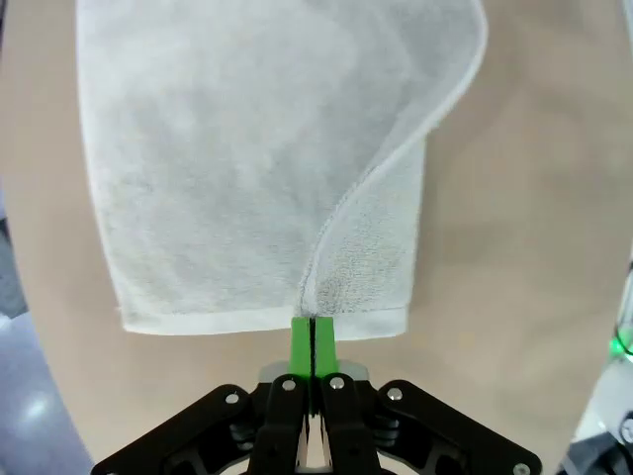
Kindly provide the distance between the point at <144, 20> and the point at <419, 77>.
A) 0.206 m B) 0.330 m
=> A)
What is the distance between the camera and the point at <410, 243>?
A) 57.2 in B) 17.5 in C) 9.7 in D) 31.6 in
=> C)
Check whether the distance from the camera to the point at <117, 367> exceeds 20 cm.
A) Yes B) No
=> A)
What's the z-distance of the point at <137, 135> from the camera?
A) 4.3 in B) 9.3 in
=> B)
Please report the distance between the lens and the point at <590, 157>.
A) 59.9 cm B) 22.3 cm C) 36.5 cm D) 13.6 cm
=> B)
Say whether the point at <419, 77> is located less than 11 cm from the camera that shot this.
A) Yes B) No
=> B)
